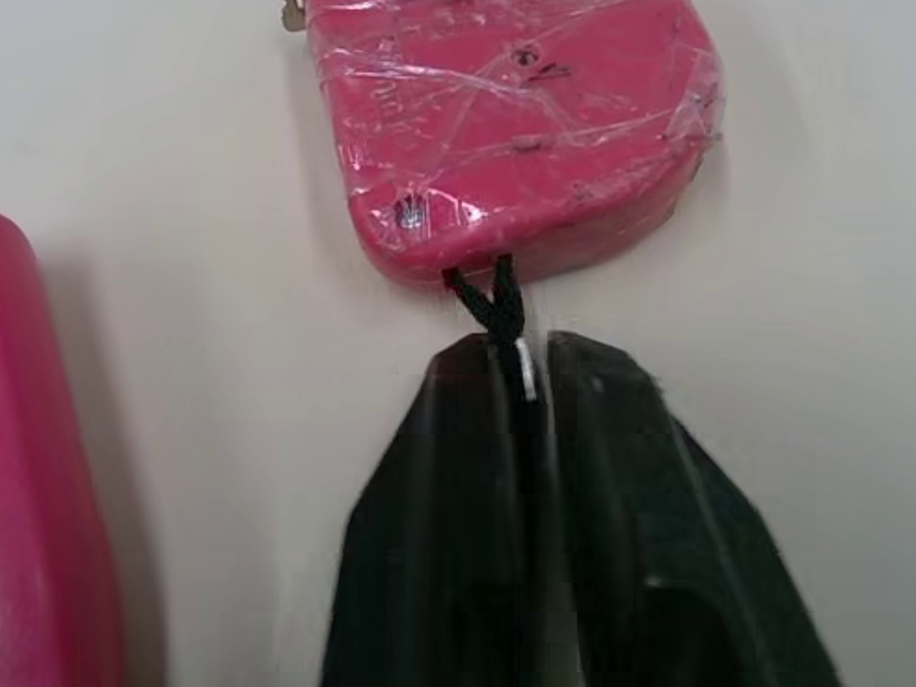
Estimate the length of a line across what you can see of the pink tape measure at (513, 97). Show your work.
Real size ≈ 5.5 cm
Edges: (335, 140), (714, 50)
Apparent size = √((714 - 335)² + (140 - 50)²) = 390 px
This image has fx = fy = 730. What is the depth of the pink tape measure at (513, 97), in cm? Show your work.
Depth = focal length · real size / apparent size = 730 · 5.5 / 390 = 10.3 cm
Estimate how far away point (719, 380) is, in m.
0.10
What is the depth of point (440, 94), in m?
0.10
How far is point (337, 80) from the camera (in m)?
0.10
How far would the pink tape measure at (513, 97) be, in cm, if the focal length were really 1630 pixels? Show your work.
Depth = focal length · real size / apparent size = 1630 · 5.5 / 390 = 23.0 cm
